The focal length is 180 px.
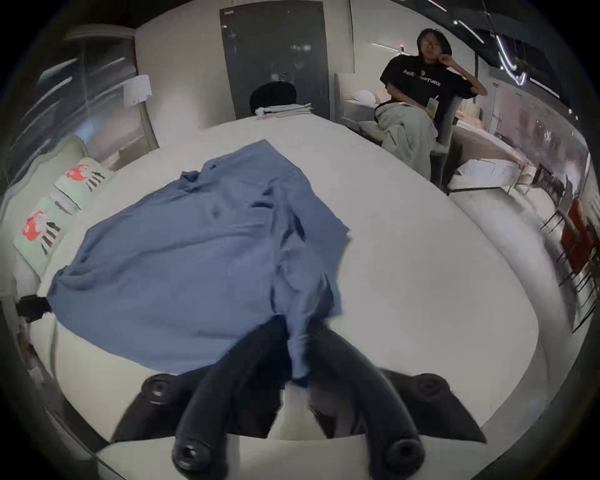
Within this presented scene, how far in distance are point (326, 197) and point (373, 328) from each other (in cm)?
17.3

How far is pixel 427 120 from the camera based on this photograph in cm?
45.5

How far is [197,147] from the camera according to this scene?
1.807 ft

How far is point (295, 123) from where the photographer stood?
613 millimetres

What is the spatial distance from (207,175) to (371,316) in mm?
331

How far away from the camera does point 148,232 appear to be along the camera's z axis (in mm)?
217

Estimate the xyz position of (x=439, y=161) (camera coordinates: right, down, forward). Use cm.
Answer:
(83.6, -47.8, 77.3)

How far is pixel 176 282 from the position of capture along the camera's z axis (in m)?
0.16

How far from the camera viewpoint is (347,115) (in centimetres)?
210.1

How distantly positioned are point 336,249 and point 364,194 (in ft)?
0.37

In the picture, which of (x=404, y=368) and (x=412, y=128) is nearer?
(x=404, y=368)

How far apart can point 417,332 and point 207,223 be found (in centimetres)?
25.7

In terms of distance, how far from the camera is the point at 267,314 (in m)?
0.13

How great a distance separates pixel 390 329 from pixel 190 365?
0.547 ft

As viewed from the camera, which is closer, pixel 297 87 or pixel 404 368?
pixel 404 368

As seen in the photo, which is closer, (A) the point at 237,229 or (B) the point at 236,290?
(B) the point at 236,290

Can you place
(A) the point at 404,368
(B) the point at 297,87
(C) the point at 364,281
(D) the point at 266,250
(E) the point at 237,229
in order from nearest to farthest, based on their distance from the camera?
(A) the point at 404,368 < (C) the point at 364,281 < (D) the point at 266,250 < (E) the point at 237,229 < (B) the point at 297,87

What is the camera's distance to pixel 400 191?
24.1 centimetres

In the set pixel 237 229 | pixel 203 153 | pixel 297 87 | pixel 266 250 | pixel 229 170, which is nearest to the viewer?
pixel 266 250

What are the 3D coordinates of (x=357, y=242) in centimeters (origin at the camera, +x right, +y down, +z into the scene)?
(6.0, 0.1, 17.9)

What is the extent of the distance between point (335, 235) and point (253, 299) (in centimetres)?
10.3

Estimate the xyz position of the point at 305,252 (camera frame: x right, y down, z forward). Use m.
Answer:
(0.005, 0.011, 0.167)

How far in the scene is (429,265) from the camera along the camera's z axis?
0.15m
